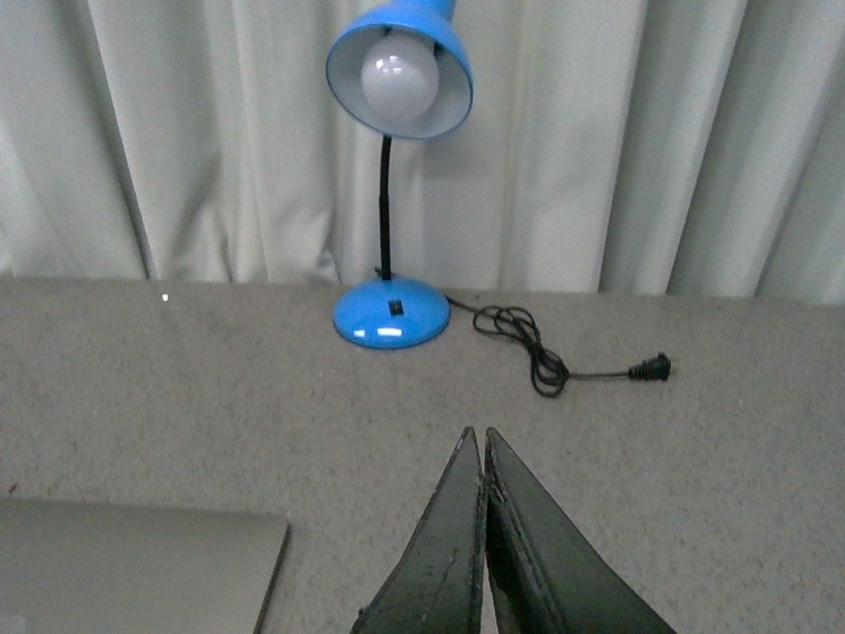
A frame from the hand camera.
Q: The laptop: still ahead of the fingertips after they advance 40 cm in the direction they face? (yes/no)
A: No
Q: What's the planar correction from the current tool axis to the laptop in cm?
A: left by 23.6, down by 25.7
